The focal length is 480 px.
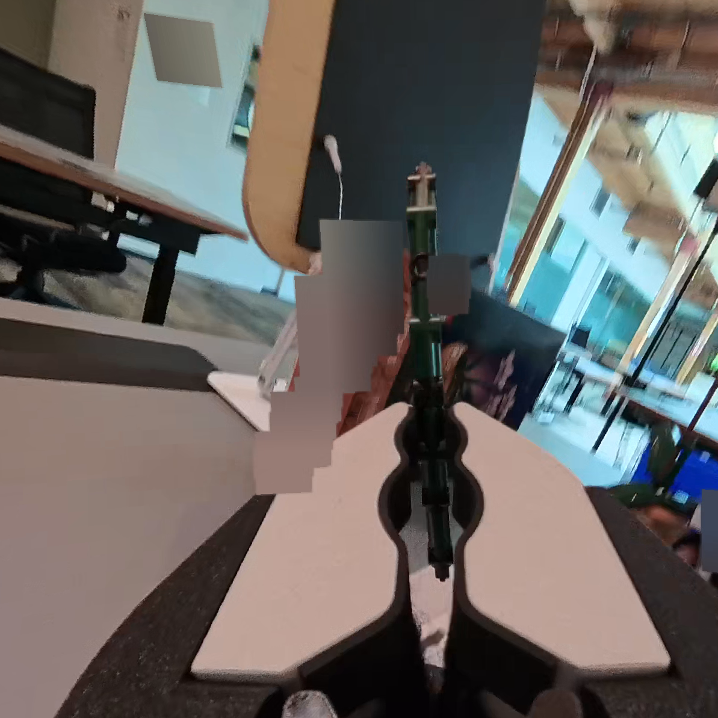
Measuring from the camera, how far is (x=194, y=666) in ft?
0.20

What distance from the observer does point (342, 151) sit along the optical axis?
1.429 feet

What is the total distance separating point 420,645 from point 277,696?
8.51 inches

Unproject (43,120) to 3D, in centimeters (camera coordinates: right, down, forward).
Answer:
(-119.2, -88.3, 233.8)

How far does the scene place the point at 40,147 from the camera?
1.86 metres

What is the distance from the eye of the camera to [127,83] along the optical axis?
4.34m

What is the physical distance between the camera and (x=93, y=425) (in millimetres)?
368

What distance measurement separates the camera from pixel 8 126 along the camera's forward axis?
7.406ft

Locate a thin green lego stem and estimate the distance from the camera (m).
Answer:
[428, 364], 0.127 m

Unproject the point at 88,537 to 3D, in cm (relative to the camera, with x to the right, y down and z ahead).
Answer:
(-13.3, 9.4, 25.7)

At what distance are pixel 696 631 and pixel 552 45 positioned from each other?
242.57 inches

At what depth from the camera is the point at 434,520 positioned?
13.0cm

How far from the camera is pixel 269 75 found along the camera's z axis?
39.4 centimetres

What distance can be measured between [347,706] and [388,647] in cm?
1.1
